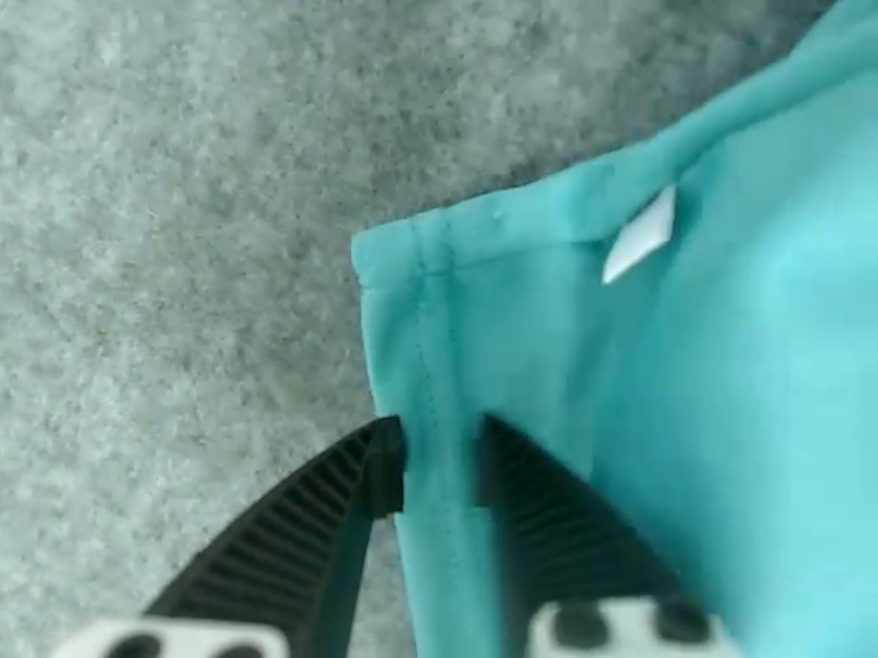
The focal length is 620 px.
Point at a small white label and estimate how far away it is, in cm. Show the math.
Location: (639, 236)
Edge pixels: (602, 274), (675, 206)
Span in pixels = √((675 − 602)² + (274 − 206)²) = 100 px
True span ≈ 1.8 cm
Distance from the camera = focal length × true span / span in pixels = 620 × 1.8 / 100 = 11.2 cm
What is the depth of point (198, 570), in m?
0.086
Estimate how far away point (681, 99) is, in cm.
12.0
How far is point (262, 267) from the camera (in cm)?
13.6
